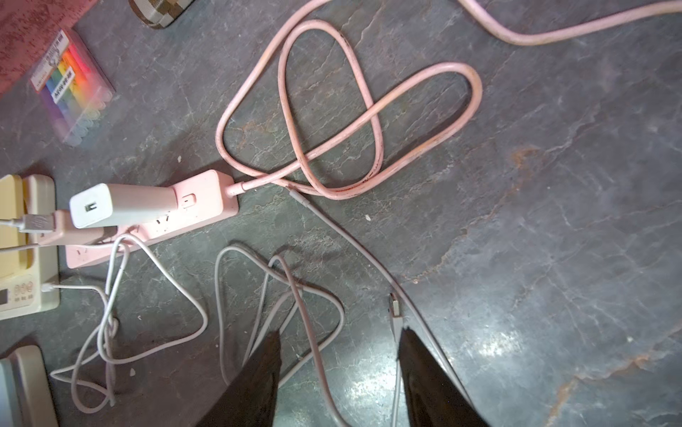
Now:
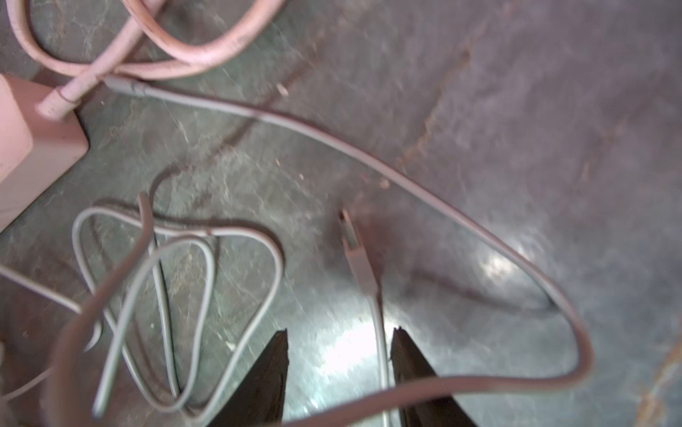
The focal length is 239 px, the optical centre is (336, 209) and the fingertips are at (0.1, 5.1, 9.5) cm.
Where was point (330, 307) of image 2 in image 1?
[371, 345]
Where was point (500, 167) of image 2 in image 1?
[476, 289]
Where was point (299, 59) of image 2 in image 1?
[380, 207]
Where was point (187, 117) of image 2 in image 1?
[308, 214]
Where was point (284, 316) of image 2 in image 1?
[341, 345]
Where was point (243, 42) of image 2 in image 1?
[355, 195]
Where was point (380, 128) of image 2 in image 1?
[417, 253]
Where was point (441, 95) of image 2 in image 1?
[451, 246]
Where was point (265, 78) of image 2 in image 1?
[360, 210]
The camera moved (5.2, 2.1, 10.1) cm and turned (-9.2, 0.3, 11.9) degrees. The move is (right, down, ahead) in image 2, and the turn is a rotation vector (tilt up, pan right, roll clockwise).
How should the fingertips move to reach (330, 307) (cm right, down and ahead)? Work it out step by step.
In image 1: (371, 345)
Lens distortion: small
With the camera's turn undone = (371, 345) rotated by (9.2, -0.3, -11.9) degrees = (389, 289)
Shift in x = 389 - 330 = 59 px
Pixels from centre = 389 - 336 = 53 px
Depth = (focal length * move right - pixels from centre * move ahead) / shift = (239 * 5.2 - 53 * 10.1) / 59 = (1242.8 - 535.3) / 59 = 707.5 / 59 = 12.0 cm
Right of the camera ~ -0.3 cm
Down from the camera ~ 4.6 cm
Offset = (right, down, depth) - fingertips = (-0.3, 4.6, 12.0) - (0.1, 5.1, 9.5) = (-0.4, -0.5, 2.5) cm
Between the fingers? no
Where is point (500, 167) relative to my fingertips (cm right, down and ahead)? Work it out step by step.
In image 1: (476, 289)
Lens distortion: small, but non-square pixels can throw off triangulation
Depth by eye ~ 9.7 cm
Right of the camera = (x - centre x) * depth / focal length = (500 - 336) * 9.7 / 239 = 6.7 cm
Down from the camera = (y - centre y) * depth / focal length = (167 - 209) * 9.7 / 239 = -1.7 cm
Offset = (right, down, depth) - fingertips = (6.7, -1.7, 9.7) - (0.1, 5.1, 9.5) = (6.6, -6.8, 0.2) cm
Between the fingers? no
